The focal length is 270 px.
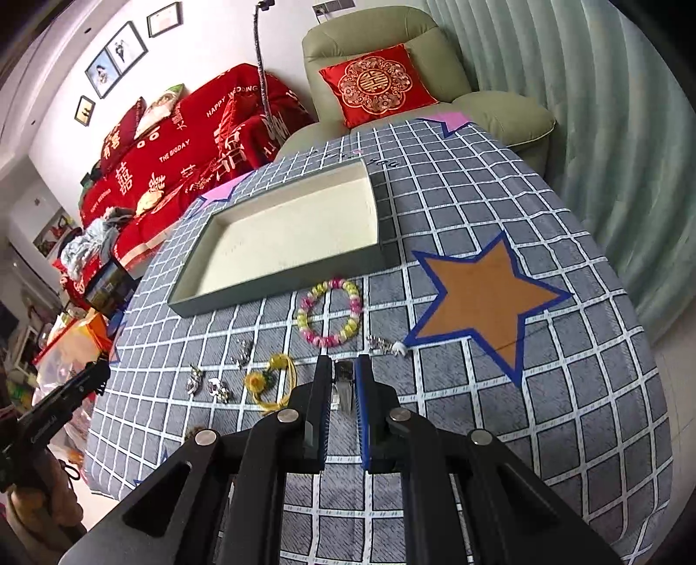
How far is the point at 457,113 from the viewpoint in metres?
0.474

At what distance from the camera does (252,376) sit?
8.86 inches

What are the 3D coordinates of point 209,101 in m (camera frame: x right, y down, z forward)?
(-0.838, -1.245, 1.210)

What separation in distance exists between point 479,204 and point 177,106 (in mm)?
1983

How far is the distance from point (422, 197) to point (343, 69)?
3.387ft

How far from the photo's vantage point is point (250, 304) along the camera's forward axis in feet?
0.988

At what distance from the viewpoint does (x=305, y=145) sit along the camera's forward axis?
792 mm

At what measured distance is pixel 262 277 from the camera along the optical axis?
26.5 centimetres

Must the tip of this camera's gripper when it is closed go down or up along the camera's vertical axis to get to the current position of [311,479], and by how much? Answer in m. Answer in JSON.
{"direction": "down", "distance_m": 0.099}

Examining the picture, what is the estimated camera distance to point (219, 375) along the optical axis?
0.253m

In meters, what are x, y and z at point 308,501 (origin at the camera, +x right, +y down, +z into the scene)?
(-0.024, 0.151, 0.154)

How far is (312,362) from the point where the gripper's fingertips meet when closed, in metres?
0.104

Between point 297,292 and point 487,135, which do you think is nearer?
point 297,292

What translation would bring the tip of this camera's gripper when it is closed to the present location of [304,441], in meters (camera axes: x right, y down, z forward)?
(-0.011, 0.004, -0.062)

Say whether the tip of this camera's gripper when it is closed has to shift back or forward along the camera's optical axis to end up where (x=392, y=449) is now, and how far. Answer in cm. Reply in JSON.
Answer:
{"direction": "back", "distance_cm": 6.5}

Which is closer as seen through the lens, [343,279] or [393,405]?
[393,405]

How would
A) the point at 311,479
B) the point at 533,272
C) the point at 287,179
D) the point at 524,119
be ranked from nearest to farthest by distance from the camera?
the point at 311,479, the point at 533,272, the point at 287,179, the point at 524,119

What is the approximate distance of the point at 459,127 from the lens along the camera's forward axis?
0.424 m

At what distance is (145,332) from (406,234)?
1.392 ft

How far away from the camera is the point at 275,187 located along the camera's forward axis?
0.405 metres

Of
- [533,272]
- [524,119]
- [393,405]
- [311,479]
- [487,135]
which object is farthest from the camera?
[524,119]

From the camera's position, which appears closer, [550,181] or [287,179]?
[287,179]

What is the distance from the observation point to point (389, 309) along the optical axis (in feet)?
0.763

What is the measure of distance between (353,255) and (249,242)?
0.209 m

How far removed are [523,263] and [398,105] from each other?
98.6 centimetres

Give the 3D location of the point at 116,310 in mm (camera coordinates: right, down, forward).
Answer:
(-713, 42, 631)

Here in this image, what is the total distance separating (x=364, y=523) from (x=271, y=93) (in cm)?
179.9
